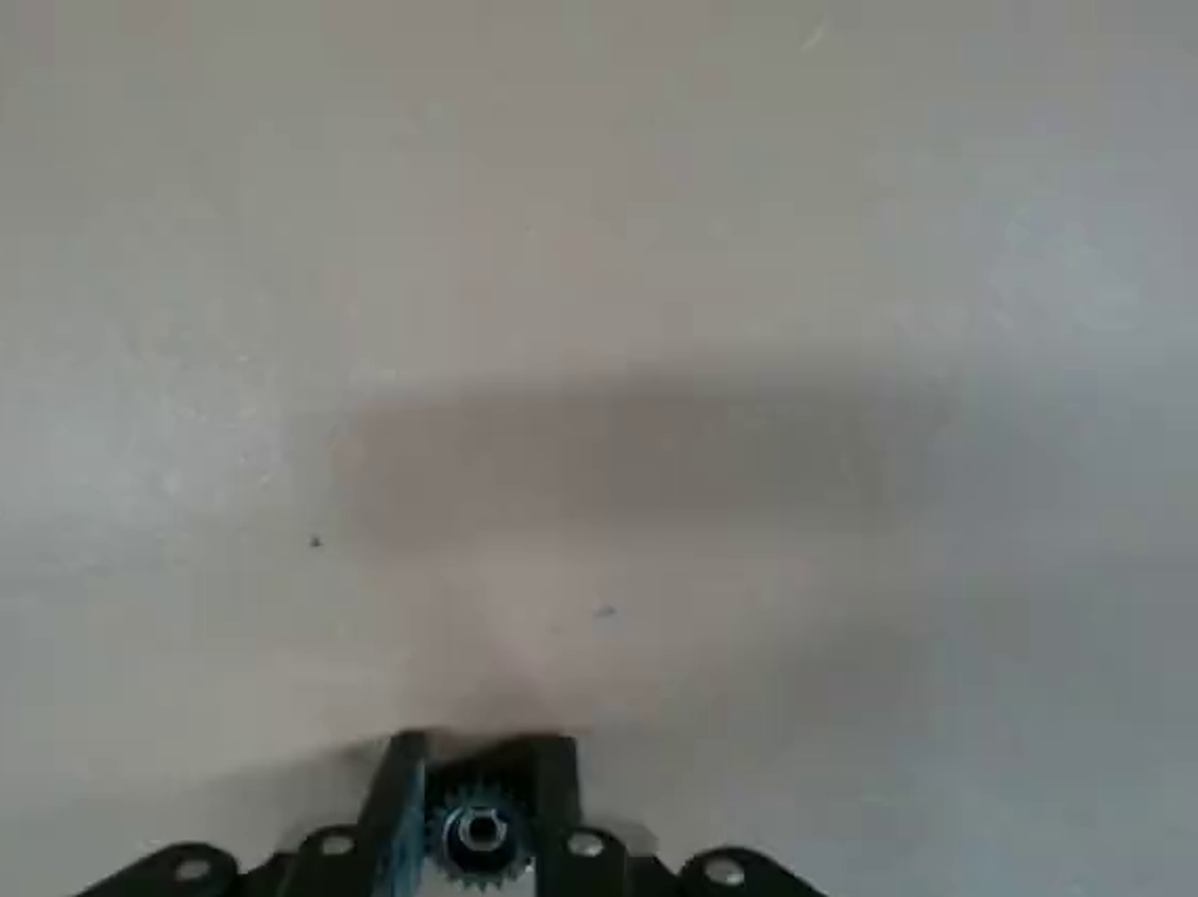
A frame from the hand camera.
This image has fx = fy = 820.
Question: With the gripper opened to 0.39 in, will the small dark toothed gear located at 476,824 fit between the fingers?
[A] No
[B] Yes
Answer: [A]

